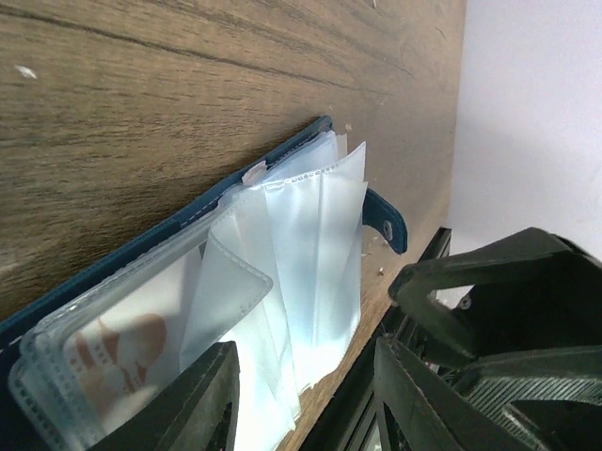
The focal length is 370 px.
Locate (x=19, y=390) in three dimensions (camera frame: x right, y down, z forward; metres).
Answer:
(-0.049, 0.028, 0.063)

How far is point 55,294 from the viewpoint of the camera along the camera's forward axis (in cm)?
7.0

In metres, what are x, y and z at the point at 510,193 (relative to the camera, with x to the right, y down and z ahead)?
(0.353, -0.062, 0.629)

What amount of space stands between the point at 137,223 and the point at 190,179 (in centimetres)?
2.0

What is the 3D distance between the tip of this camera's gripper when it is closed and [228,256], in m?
0.034

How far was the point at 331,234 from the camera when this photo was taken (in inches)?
5.62

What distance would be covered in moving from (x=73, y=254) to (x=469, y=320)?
0.161 meters

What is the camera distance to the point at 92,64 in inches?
2.86

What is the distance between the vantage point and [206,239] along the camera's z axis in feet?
0.305

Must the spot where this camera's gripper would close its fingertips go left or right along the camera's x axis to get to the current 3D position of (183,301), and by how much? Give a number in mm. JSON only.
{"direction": "left", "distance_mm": 30}

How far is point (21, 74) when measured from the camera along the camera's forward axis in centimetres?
6.2

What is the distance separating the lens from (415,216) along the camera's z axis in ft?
1.268

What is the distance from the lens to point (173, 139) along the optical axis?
93 millimetres

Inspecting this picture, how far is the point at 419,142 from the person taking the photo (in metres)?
0.363

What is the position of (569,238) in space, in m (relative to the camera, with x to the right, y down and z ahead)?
(0.441, 0.016, 0.607)

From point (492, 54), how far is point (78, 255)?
26.93 inches

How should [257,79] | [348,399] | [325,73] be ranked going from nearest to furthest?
[257,79] → [325,73] → [348,399]

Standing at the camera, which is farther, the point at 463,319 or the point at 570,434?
the point at 463,319

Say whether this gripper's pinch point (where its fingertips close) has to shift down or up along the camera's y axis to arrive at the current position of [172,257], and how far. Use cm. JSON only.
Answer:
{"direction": "up", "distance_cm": 2.8}

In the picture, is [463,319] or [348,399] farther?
[348,399]

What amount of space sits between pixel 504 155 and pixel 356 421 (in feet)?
1.749

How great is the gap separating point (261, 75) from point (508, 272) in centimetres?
12.2

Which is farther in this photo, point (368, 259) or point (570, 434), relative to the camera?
point (368, 259)

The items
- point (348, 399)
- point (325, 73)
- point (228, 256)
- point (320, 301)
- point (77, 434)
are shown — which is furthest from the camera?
point (348, 399)

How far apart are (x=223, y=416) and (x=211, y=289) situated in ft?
0.098

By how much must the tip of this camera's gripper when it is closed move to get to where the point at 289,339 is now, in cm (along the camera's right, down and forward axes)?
(-0.6, 0.6, 4.0)

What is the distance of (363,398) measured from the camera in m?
0.276
